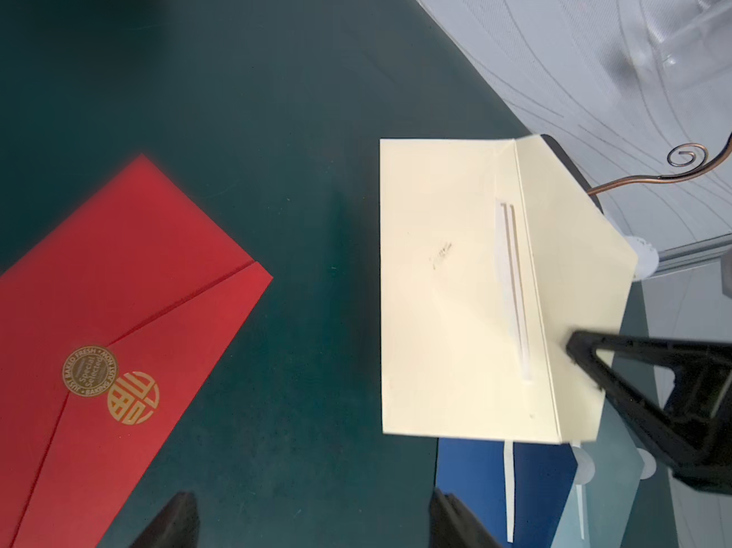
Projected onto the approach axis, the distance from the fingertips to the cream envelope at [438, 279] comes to 17.0 cm.
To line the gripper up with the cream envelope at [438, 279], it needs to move 8.2 cm right.
